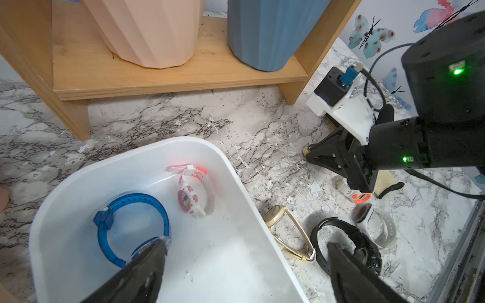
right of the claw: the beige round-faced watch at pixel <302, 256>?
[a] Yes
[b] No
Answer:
[a]
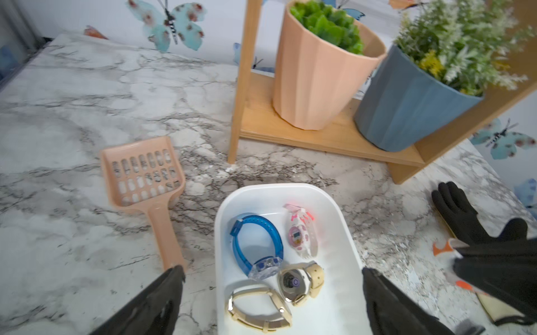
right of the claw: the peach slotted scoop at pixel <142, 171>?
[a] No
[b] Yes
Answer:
[a]
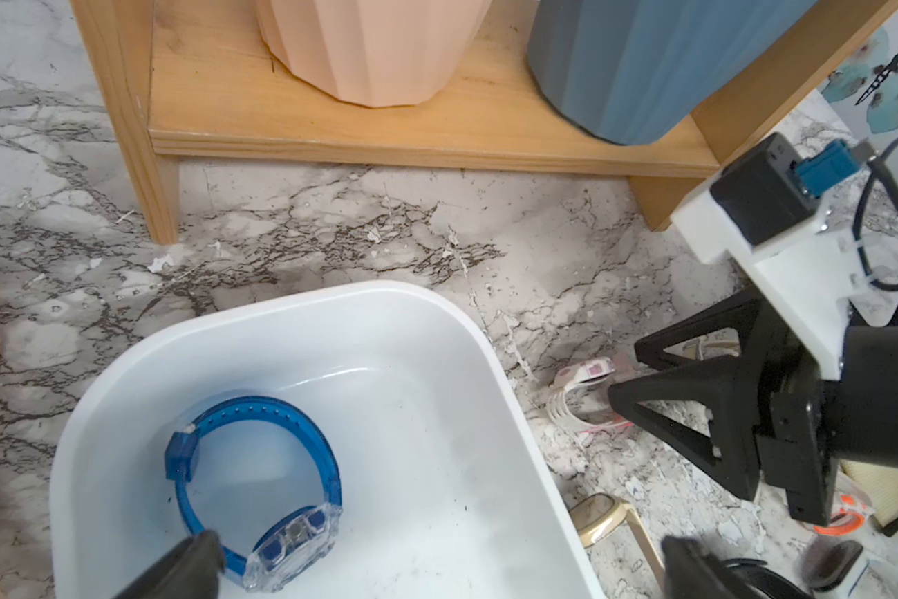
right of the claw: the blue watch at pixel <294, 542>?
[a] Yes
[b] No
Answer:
[b]
